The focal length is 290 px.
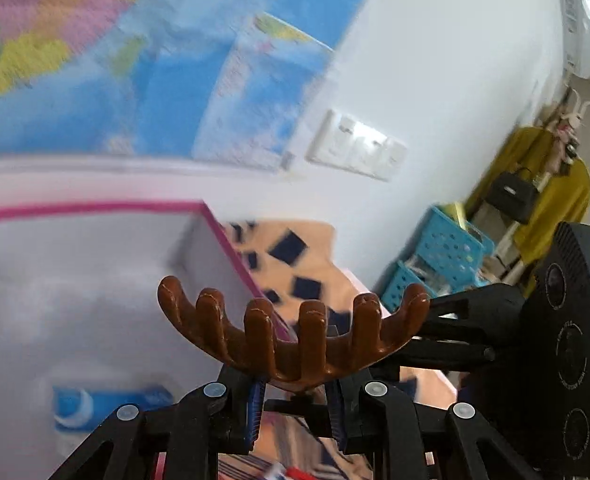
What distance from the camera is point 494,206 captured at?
96.9 centimetres

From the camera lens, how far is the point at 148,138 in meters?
0.270

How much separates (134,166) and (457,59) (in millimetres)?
624

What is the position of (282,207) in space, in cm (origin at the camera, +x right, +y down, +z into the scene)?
(-2.0, -5.3, 47.1)

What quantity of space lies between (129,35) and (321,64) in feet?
0.777

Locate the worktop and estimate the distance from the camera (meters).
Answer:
(294, 258), 0.497 meters

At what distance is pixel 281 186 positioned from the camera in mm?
439

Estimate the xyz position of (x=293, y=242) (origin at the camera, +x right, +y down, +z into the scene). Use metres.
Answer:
(-0.002, 0.004, 0.489)

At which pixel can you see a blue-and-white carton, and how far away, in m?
(105, 405), 0.169 m

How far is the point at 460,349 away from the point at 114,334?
30.6 centimetres

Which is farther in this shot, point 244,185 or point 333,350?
point 244,185

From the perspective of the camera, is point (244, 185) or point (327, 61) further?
point (244, 185)

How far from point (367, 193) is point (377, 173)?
0.049 m

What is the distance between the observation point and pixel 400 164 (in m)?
0.580

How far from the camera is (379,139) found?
0.488 metres

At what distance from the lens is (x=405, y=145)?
549 millimetres

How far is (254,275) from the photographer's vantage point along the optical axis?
43.8 cm

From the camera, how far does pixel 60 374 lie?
0.185m

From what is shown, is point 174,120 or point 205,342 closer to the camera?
point 205,342
